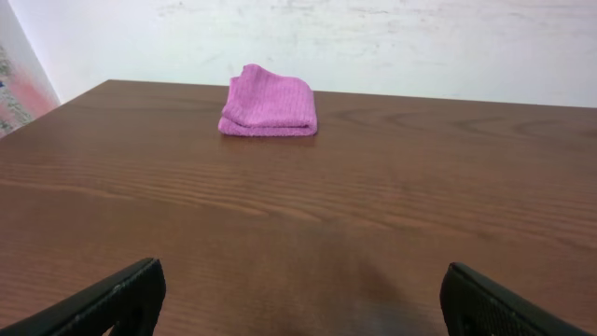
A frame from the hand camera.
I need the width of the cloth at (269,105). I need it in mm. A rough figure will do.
Approximately 143mm.

